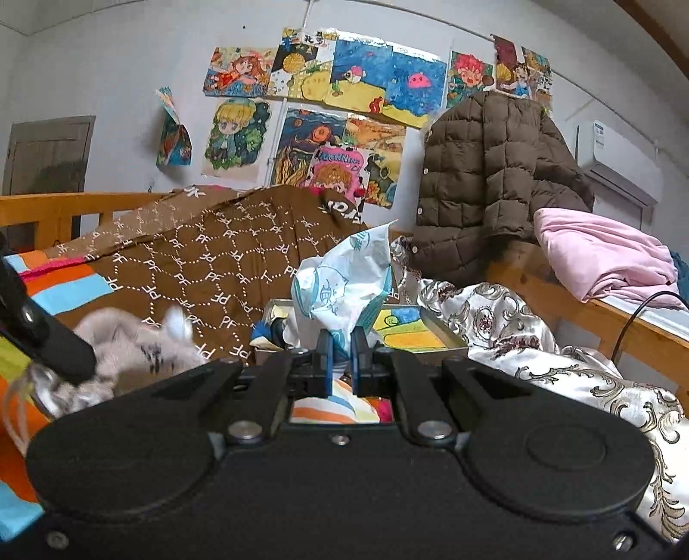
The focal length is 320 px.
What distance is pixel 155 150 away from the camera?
1.193m

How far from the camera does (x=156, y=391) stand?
2.59 inches

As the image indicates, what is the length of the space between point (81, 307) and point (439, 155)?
986 mm

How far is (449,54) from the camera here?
117.6cm

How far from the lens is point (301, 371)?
0.095 meters

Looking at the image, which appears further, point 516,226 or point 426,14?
point 426,14

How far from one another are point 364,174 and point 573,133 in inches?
46.41

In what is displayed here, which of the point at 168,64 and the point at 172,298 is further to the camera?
the point at 168,64

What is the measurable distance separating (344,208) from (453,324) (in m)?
0.459

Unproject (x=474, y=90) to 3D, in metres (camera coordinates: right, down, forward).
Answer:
(0.600, -0.789, 1.213)

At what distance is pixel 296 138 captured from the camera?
1220 millimetres

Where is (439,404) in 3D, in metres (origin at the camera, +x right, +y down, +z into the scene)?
(0.022, 0.032, 0.065)

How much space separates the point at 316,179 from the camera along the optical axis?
1258 millimetres

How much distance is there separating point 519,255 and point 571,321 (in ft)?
0.883

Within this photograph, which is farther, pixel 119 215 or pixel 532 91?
pixel 532 91

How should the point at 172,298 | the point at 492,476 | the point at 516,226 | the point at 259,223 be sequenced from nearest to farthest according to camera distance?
the point at 492,476 → the point at 172,298 → the point at 516,226 → the point at 259,223

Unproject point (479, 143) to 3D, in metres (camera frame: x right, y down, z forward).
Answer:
(0.395, -0.349, 0.819)

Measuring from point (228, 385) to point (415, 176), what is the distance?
1308mm

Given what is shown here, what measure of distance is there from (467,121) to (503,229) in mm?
395

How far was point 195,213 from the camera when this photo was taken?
2.492ft

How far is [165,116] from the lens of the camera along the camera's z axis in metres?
1.146

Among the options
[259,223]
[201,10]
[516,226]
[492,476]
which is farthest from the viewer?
[201,10]

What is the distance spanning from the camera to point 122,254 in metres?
0.495
